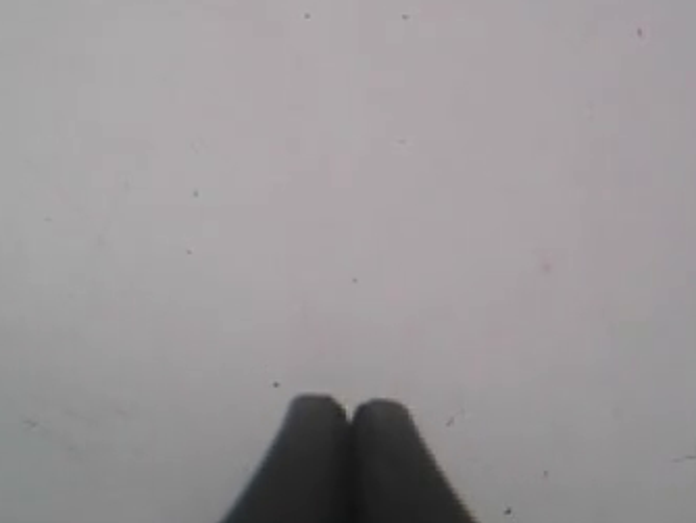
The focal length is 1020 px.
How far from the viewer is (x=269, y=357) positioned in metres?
0.289

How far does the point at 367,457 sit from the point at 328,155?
206 mm

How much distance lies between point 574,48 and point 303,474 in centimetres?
24.3

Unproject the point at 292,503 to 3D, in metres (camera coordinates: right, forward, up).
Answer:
(-0.005, 0.093, -0.021)

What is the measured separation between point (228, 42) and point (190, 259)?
6.7 cm

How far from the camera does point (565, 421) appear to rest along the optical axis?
0.954 feet

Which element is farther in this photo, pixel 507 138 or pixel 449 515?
pixel 507 138

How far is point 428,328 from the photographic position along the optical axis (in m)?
0.293

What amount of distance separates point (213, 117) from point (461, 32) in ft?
0.263

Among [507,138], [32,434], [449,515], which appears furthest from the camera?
[507,138]

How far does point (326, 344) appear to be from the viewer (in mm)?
291

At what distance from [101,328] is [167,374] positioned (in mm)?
23

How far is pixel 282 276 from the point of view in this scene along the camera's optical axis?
0.294 meters

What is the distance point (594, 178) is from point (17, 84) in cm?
17.3

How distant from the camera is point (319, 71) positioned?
307mm

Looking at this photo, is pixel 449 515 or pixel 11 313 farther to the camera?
pixel 11 313

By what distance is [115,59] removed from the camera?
30.3 cm

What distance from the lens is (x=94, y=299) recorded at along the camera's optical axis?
0.289 meters

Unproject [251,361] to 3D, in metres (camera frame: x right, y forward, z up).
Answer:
(-0.027, 0.289, -0.028)

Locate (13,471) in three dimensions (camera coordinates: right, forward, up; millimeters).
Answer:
(-89, 279, -56)

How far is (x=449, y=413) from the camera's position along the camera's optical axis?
289mm

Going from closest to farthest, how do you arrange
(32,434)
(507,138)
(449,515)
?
(449,515), (32,434), (507,138)

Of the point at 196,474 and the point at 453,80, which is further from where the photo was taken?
the point at 453,80
